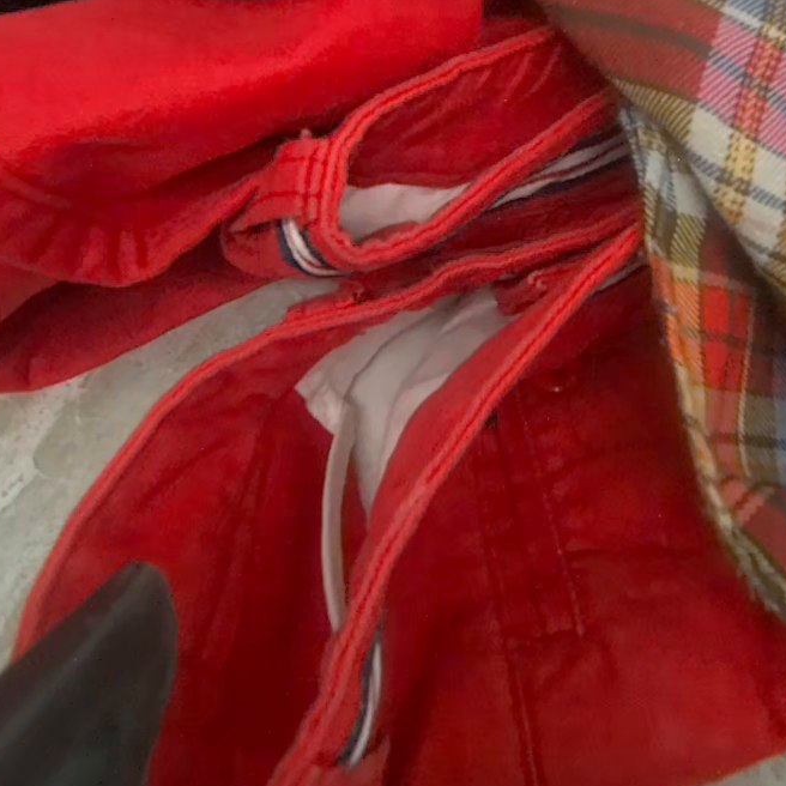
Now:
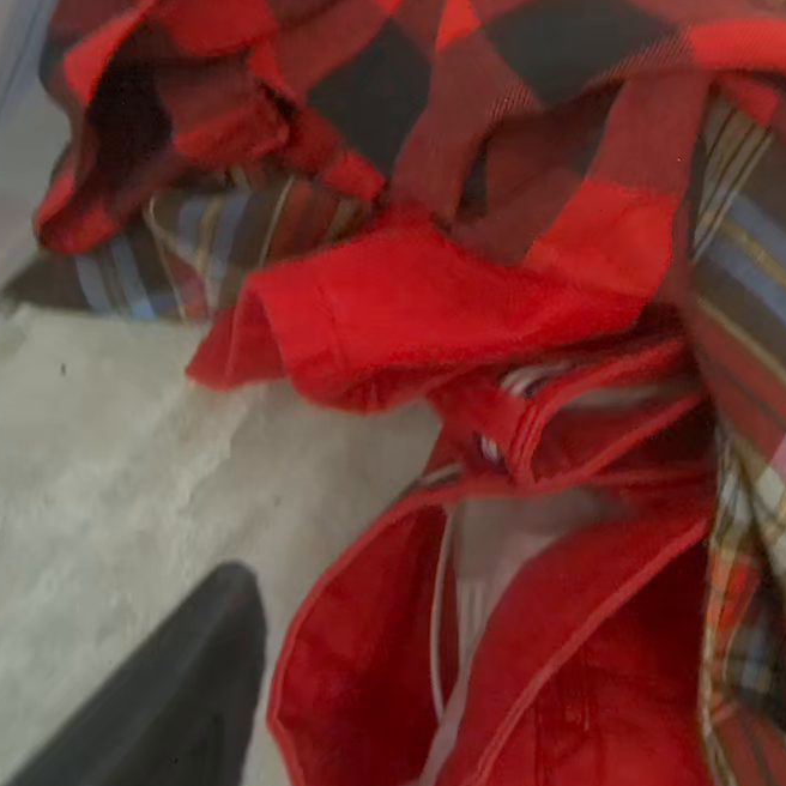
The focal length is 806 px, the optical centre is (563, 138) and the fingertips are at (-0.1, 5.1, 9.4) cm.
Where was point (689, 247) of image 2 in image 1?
out of view
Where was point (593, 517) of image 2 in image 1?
[504, 326]
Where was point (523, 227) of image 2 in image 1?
out of view
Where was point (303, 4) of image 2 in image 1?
out of view
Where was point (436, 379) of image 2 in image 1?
[212, 199]
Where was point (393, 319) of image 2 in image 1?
[69, 81]
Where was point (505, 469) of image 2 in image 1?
[321, 260]
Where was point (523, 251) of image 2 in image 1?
out of view
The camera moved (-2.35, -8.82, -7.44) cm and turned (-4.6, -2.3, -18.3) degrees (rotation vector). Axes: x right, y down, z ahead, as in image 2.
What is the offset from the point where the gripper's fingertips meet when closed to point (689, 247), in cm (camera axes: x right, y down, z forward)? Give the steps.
Match in image 1: out of view, so can't triangulate
Depth ≈ 22.8 cm
Right of the camera ≈ 3.6 cm
Down from the camera ≈ 2.9 cm
From the fingertips = (right, down, depth) − fingertips = (3.6, 2.9, 22.8) − (-0.1, 5.1, 9.4) = (3.7, -2.2, 13.4) cm
Between the fingers? no
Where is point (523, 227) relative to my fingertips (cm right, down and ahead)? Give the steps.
Match in image 1: out of view, so can't triangulate
Depth ≈ 20.9 cm
Right of the camera ≈ -1.1 cm
Down from the camera ≈ 2.1 cm
From the fingertips = (right, down, depth) − fingertips = (-1.1, 2.1, 20.9) − (-0.1, 5.1, 9.4) = (-1.0, -3.0, 11.5) cm
Between the fingers? no
